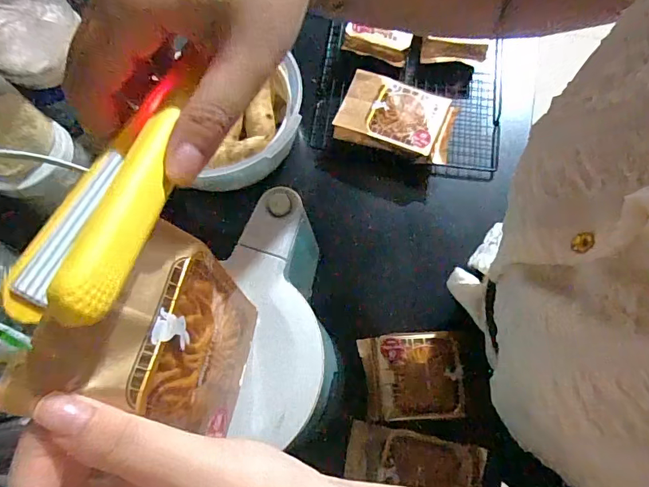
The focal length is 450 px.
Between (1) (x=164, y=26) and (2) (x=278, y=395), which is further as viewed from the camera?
(2) (x=278, y=395)

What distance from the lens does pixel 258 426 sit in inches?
10.17

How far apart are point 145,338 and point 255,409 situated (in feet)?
0.351

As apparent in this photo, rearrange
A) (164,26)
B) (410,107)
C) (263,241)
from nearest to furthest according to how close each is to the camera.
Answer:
(164,26), (263,241), (410,107)

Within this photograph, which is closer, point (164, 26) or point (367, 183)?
point (164, 26)

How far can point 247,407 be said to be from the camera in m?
0.263

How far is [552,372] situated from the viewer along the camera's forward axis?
226mm

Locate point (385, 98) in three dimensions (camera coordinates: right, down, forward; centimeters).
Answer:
(7.9, -18.8, 57.3)

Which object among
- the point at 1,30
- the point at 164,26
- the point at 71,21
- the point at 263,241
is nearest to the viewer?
the point at 164,26

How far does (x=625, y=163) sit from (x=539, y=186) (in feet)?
0.149

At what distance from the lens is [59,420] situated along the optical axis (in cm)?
15.1

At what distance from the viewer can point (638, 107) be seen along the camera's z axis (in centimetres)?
20.6

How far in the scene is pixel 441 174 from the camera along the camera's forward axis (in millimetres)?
585

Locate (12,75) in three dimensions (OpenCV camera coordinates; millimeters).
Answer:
(-300, -162, 434)

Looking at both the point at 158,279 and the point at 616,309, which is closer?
the point at 158,279

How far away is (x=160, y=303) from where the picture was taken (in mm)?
188

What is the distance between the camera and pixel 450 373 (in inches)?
18.64

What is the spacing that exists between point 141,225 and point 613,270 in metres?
0.223

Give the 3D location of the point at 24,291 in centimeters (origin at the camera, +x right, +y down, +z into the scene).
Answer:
(-10.7, 1.7, 16.0)

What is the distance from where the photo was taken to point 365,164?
0.604 m

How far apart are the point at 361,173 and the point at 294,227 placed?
32.0 cm

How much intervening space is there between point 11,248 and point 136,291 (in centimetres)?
36.7

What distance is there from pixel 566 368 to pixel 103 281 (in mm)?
213
